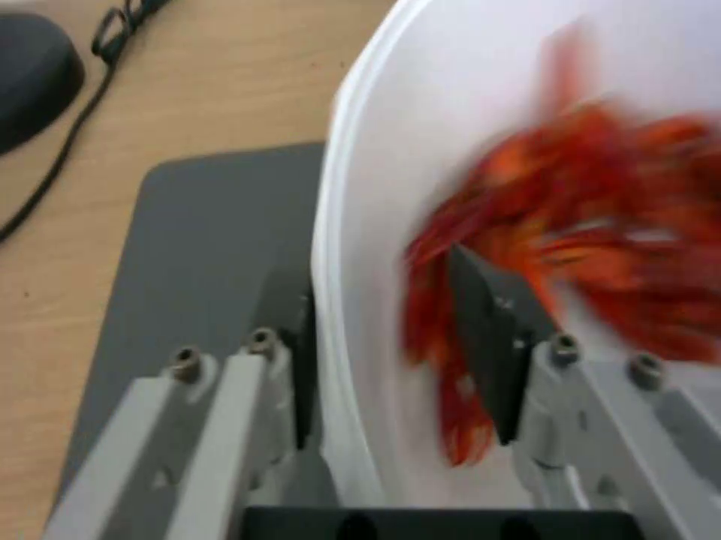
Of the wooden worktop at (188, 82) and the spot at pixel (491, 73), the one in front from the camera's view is the spot at pixel (491, 73).
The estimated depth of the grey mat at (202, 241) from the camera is 22cm.
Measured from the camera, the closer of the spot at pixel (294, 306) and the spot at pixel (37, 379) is the spot at pixel (294, 306).
